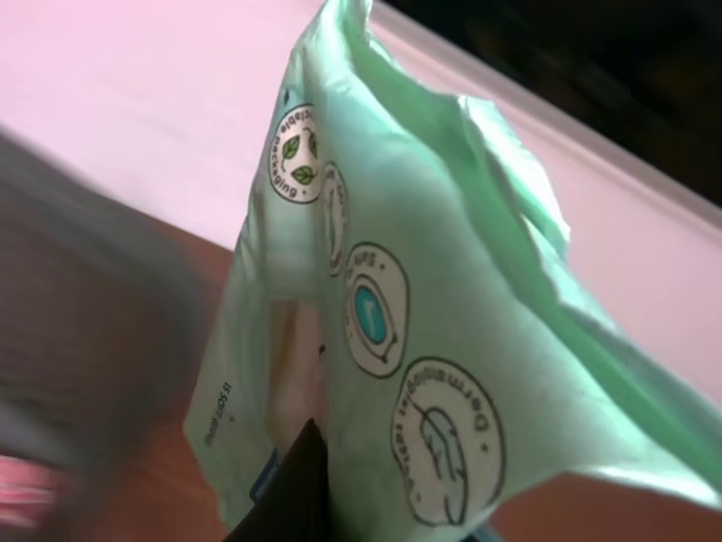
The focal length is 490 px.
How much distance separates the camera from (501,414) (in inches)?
2.39

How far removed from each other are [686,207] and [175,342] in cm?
63.2

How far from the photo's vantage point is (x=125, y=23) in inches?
20.44

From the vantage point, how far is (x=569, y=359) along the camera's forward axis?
0.202ft

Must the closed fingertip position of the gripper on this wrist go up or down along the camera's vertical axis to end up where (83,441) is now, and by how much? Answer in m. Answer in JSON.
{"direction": "down", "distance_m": 0.127}

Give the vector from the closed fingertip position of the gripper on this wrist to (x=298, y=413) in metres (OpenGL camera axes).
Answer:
(-0.008, 0.006, -0.001)

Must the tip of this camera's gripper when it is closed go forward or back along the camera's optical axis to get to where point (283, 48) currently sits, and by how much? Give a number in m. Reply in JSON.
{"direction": "forward", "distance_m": 0.425}

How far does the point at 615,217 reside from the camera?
60.2cm

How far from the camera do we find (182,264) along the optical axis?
2.113ft

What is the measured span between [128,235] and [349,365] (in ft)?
2.082

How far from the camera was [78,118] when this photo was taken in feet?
1.958

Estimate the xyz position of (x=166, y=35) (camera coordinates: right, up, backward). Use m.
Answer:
(-0.213, 0.257, -0.523)

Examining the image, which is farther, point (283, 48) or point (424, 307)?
point (283, 48)

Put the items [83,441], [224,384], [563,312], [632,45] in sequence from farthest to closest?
[632,45], [83,441], [224,384], [563,312]

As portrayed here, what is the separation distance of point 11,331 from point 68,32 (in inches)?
13.13

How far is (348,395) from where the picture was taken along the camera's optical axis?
7.8 centimetres

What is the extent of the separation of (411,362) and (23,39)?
2.208ft

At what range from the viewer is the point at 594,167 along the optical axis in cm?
56.7

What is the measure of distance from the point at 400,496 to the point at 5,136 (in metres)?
0.761

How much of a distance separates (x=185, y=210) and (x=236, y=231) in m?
0.075

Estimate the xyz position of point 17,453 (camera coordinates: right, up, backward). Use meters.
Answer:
(-0.298, -0.159, -0.410)

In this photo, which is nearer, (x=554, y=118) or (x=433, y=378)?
(x=433, y=378)

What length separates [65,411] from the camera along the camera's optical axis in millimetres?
458

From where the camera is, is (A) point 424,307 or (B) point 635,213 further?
(B) point 635,213

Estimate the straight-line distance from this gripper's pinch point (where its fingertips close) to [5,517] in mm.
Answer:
435

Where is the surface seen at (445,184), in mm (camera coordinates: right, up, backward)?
(12, 13, -71)

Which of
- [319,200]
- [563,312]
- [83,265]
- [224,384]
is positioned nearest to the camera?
[563,312]
